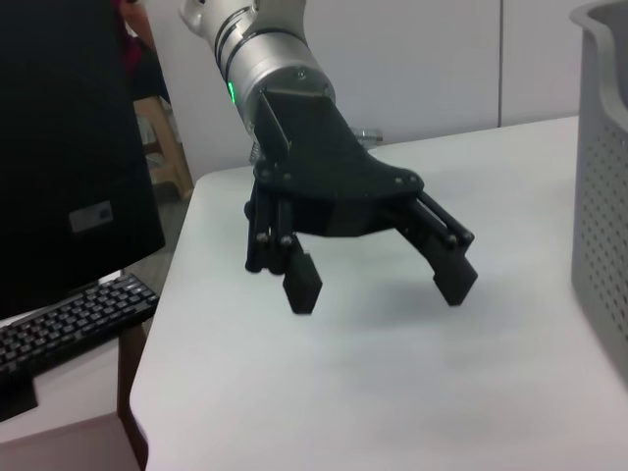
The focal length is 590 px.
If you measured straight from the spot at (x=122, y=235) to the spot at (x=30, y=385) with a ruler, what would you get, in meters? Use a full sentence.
The distance from the spot at (x=122, y=235) to the spot at (x=30, y=385) is 0.21 m.
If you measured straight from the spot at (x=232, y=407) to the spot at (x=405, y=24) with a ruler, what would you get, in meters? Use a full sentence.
The distance from the spot at (x=232, y=407) to the spot at (x=405, y=24) is 0.48 m.
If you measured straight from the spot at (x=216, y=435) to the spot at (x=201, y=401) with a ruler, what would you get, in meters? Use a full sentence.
The distance from the spot at (x=216, y=435) to the spot at (x=201, y=401) is 0.03 m.
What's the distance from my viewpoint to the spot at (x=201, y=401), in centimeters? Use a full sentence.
The camera is separated from the spot at (x=201, y=401) by 39 cm.
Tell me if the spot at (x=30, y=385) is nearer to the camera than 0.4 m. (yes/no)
no
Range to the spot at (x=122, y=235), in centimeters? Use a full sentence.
The distance between the lens and the spot at (x=122, y=235) is 75 cm.
